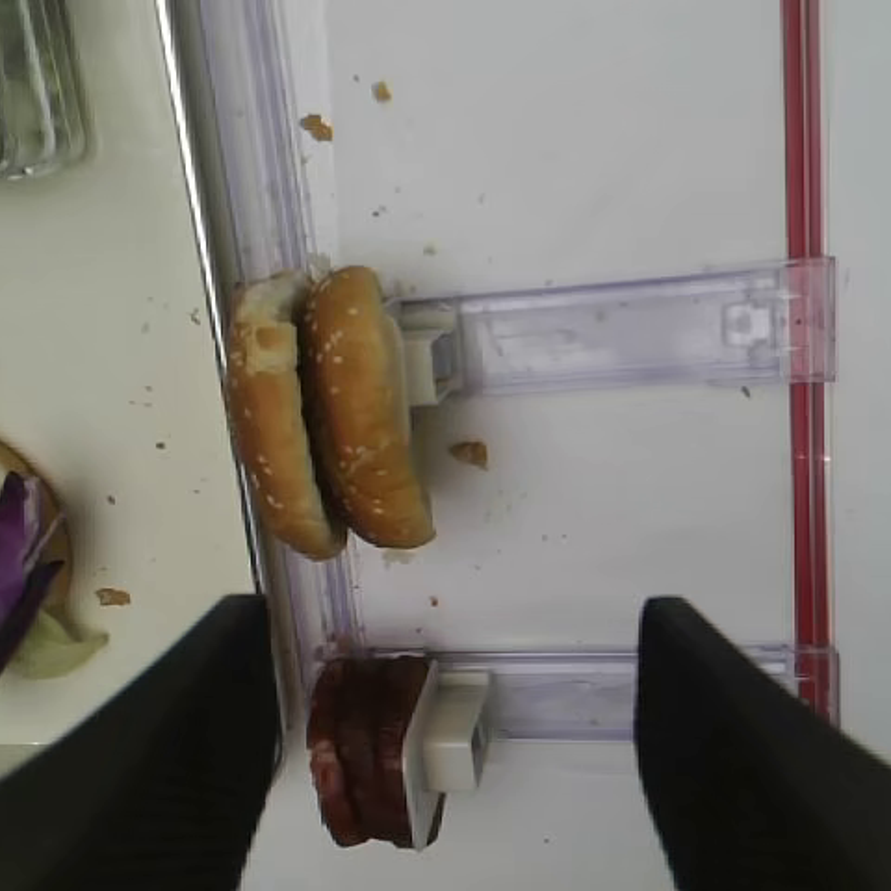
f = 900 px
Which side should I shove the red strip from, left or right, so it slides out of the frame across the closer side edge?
Left.

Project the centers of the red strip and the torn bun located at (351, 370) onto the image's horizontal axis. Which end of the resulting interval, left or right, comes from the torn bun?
Left.

